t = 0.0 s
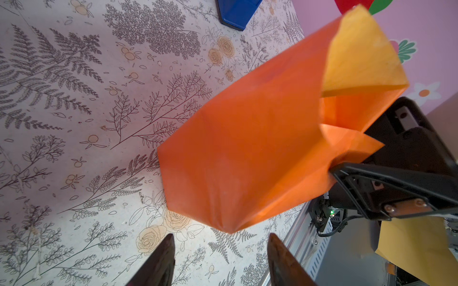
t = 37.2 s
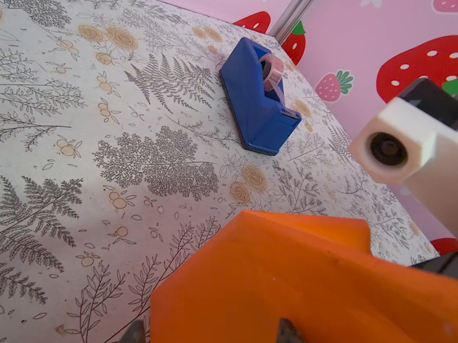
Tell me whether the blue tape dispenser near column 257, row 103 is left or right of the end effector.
Right

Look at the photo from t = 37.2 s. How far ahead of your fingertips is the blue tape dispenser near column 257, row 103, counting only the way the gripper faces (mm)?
308 millimetres

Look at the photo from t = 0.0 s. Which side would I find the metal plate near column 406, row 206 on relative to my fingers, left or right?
Right

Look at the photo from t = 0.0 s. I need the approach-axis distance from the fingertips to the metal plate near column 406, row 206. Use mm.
40 millimetres

